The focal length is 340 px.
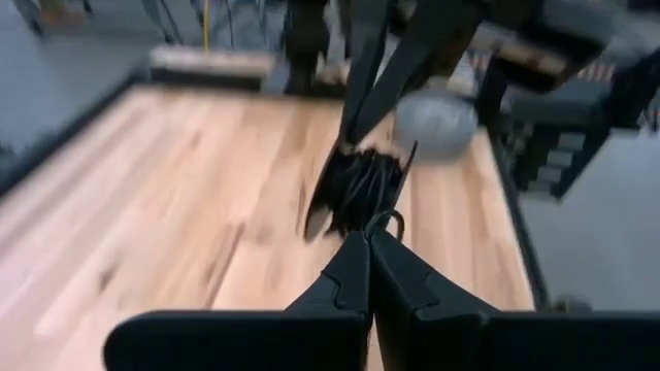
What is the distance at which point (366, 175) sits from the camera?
6.40 inches

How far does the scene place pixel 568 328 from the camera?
3.5 cm

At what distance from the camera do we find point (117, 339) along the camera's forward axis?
0.113 feet

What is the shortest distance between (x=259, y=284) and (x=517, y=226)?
1.180ft

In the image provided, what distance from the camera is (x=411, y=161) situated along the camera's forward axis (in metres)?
0.556

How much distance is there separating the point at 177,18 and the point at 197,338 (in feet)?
10.862

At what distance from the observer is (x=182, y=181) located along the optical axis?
0.509m

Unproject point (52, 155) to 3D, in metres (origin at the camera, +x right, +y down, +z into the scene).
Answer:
(-0.460, -0.055, 0.542)

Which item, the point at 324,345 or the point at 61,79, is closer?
the point at 324,345

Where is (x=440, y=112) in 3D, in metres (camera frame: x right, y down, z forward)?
(0.190, -0.133, 0.585)

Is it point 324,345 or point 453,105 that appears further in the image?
point 453,105

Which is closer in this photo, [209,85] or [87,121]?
[87,121]

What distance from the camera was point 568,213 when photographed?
1458 mm

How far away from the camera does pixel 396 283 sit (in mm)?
69

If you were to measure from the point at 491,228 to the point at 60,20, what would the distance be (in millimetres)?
3863

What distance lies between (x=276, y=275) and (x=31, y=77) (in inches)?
108.85

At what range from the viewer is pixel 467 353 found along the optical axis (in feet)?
0.134
